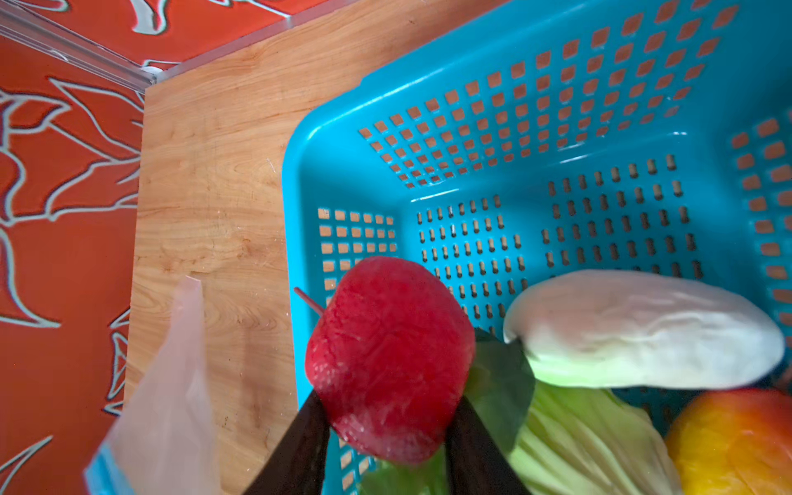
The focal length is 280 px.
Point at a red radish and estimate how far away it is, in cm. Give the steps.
Location: (392, 344)
Edge pixels: (316, 327), (463, 388)
Apparent span = sqrt((463 - 316)^2 + (388 - 327)^2) = 159 px
Physical span: about 4.3 cm
Distance from the camera = focal length * physical span / apparent span = 280 * 4.3 / 159 = 7.6 cm
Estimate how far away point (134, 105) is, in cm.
51.2
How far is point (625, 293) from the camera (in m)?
0.14
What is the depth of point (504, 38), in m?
0.12
